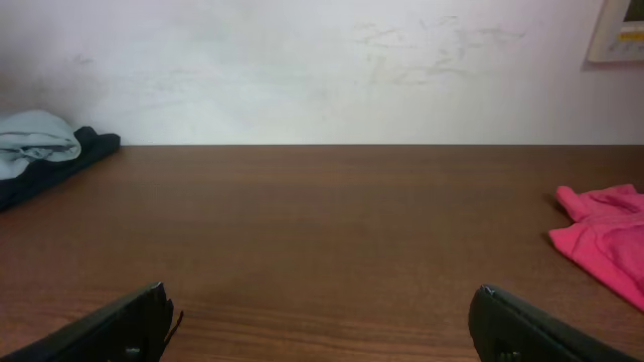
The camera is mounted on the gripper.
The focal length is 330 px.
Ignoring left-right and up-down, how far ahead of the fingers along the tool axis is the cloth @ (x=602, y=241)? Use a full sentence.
The approach depth from the fingertips to the cloth @ (x=602, y=241) is about 20.5 cm.
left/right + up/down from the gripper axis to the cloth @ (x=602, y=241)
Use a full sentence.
The in-plane displacement from the gripper axis to the cloth @ (x=602, y=241) amounts to 28.8 cm right and 12.4 cm down.
